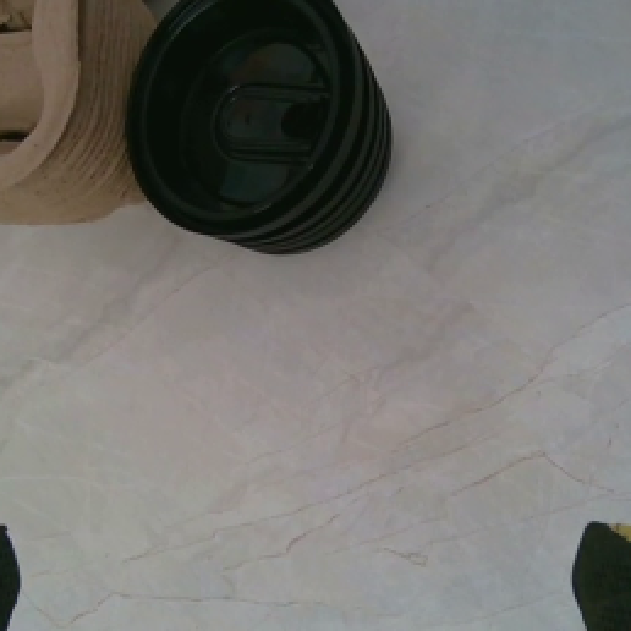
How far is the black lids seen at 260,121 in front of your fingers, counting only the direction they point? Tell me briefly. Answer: Estimated 15.3 cm.
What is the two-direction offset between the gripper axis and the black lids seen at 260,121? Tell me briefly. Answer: 1.2 cm left and 5.4 cm up should do it.
